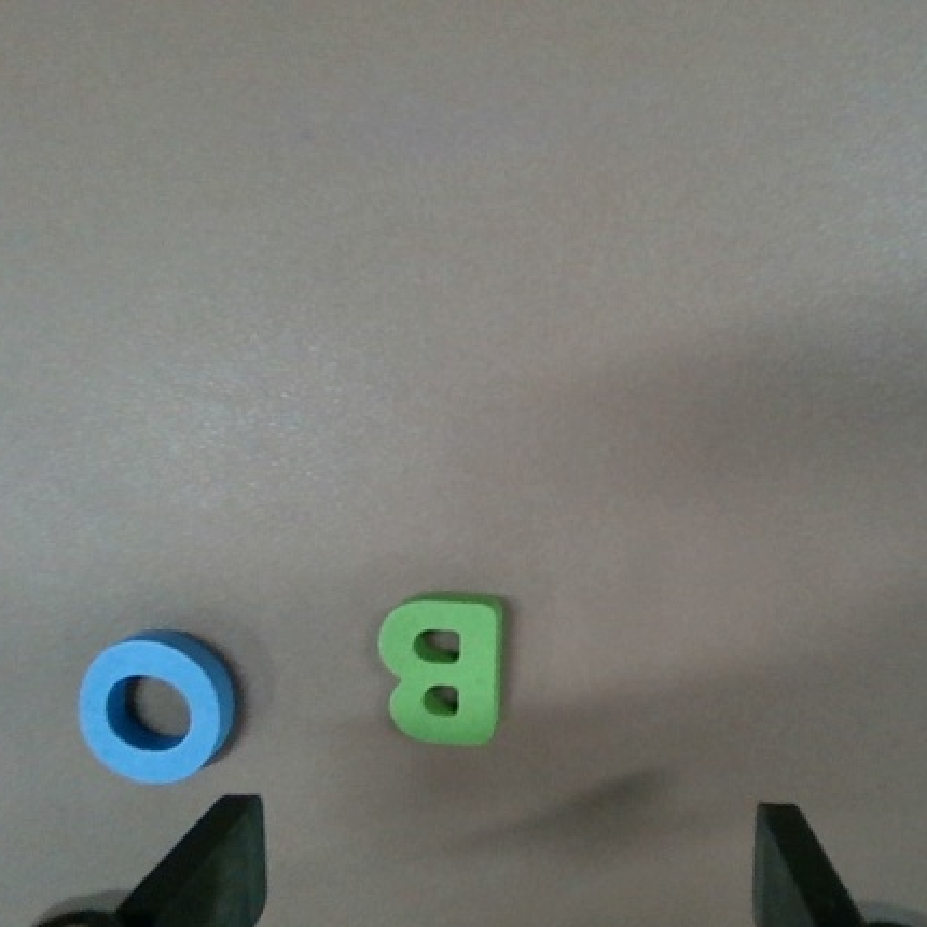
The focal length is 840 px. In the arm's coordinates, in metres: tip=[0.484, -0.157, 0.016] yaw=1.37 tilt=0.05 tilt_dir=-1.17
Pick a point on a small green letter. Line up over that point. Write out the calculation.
Small green letter: pixel (443, 701)
Spot straight below the gripper: (520, 797)
Offset right in the image: about -0.016 m
Offset up in the image: about 0.022 m
Image right, in the arm's axes = (cos(yaw), sin(yaw)) = (cos(1.37), sin(1.37)) = (0.199, 0.980)
Image up, in the arm's axes = (-sin(yaw), cos(yaw)) = (-0.980, 0.199)
Move = offset right * image right + offset up * image up = -0.016 * (0.199, 0.980) + 0.022 * (-0.980, 0.199) = (-0.025, -0.011) m
New position = tip + move = (0.484, -0.157) + (-0.025, -0.011) = (0.459, -0.168) m
Distance to move = sqrt((-0.025)^2 + (-0.011)^2) = 0.027 m
Already lined up (within 0.02 m)? 0.027 >= 0.02, so no
